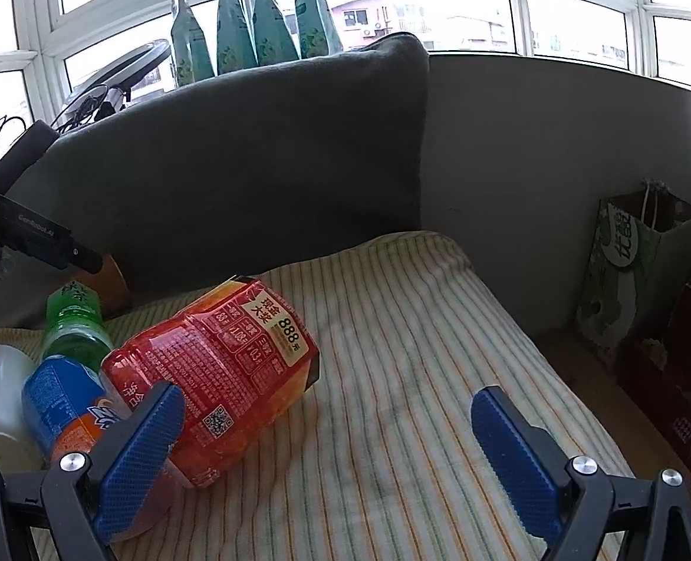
**Estimate the true distance between pixel (91,339) and pixel (304,321). Answer in centimetres.**
16.1

**I'd like the distance from the camera to pixel (315,422). Answer in centimetres.**
19.2

**Pixel (434,73) and pixel (304,321): which is further from the camera?**
pixel (434,73)

**In terms of distance from the camera, does pixel (166,158) exceed pixel (271,551)? Answer yes or no.**
Yes

**From where this photo was taken, how far away is pixel (296,518) (centimetres)?**
14.5

**I need the actual distance from pixel (166,158) to pixel (271,551), not the on-screen one. Answer in centimetres.**
33.3

**Please report the distance between the lens and pixel (91,339). Answer in centimetres.**
21.1

**Estimate how far pixel (315,422) lies from pixel (296,518) in the physical scene. Answer in centimetres.**
5.8

